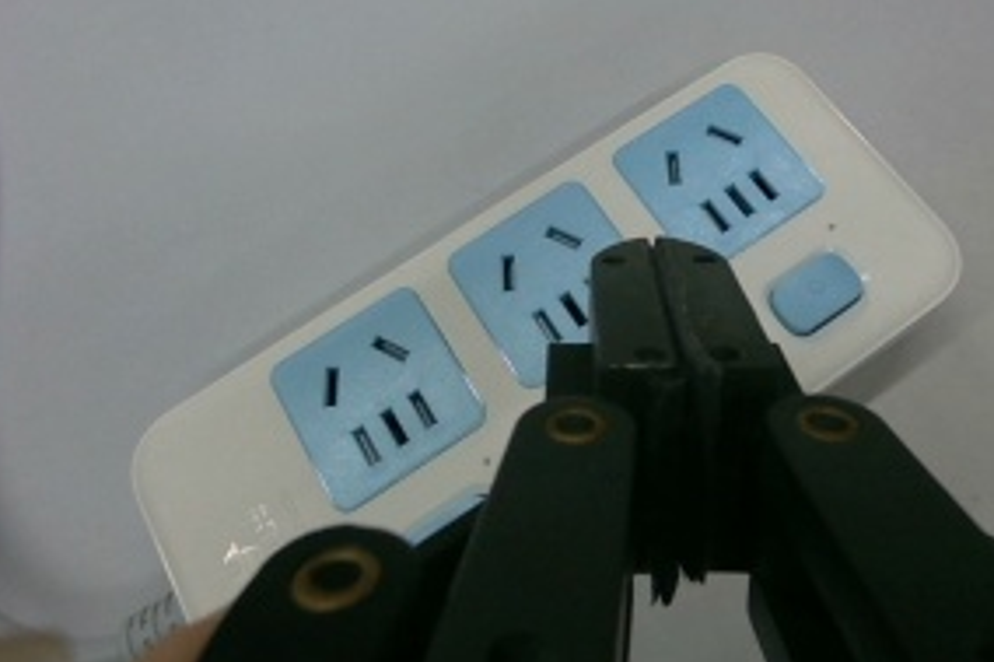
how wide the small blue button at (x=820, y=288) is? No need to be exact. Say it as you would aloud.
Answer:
Twelve millimetres.
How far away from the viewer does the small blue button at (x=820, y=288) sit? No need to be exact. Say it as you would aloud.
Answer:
One hundred fifty-three millimetres.
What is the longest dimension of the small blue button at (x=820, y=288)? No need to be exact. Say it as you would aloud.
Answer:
Nineteen millimetres.
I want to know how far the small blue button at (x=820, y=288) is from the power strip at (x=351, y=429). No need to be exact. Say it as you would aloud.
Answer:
Ninety-seven millimetres.
